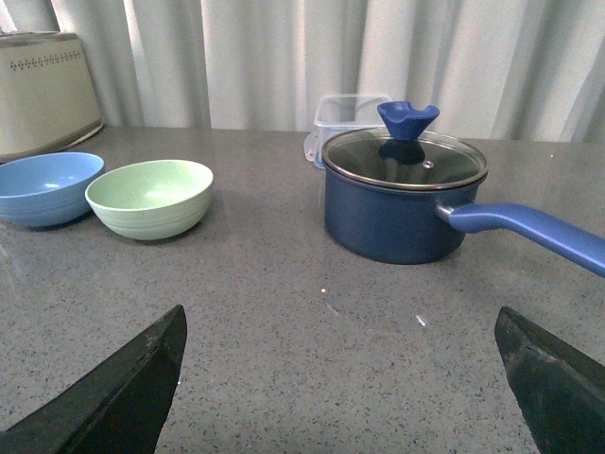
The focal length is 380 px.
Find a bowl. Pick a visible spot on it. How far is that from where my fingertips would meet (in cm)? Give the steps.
Where the fingertips would meet: pixel (332, 316), depth ≈ 10.0 cm
Bowl: pixel (149, 199), depth ≈ 46.3 cm
Ahead = object depth - fingertip depth = 46.3 - 10.0 = 36.3 cm
Right of the fingertips ≈ -19.7 cm
Down from the fingertips ≈ -6.3 cm
Total distance = √(ahead² + right² + down²) = √(36.3² + (-19.7)² + (-6.3)²) = 41.8 cm
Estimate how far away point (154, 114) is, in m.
0.785
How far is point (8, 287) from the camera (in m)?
0.348
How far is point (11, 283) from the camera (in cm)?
35.3
